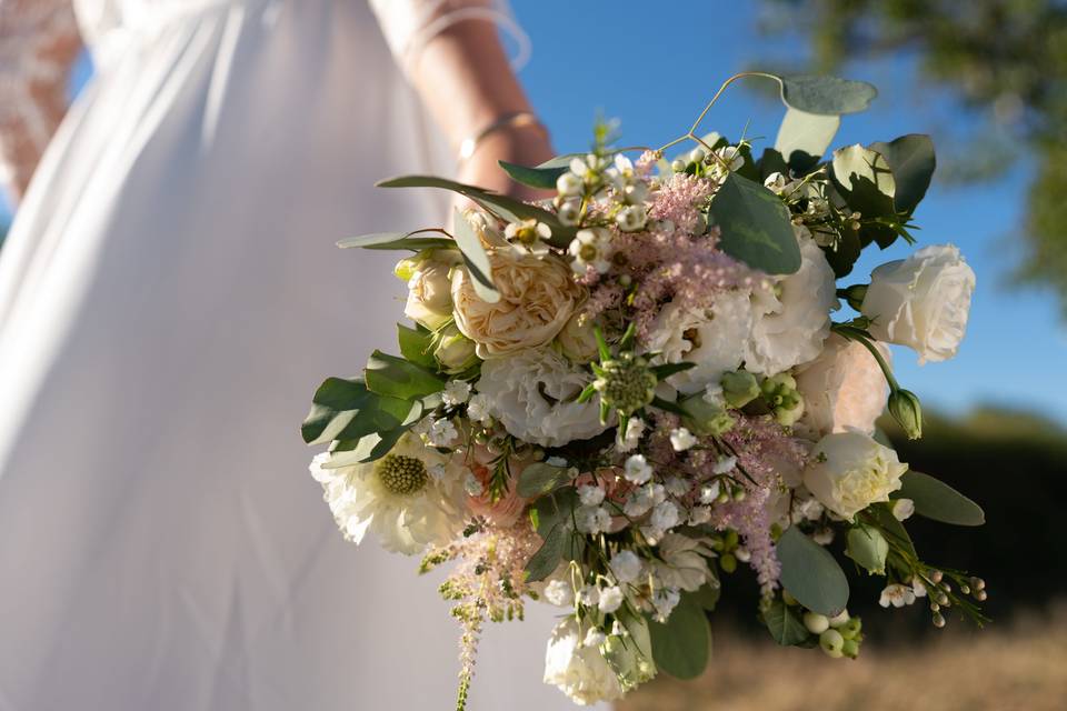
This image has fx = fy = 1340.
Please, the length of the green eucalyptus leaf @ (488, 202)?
4 inches
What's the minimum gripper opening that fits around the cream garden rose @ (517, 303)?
2 inches
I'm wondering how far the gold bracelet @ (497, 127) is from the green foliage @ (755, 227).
10 inches
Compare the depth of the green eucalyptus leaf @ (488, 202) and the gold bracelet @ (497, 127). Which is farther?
the gold bracelet
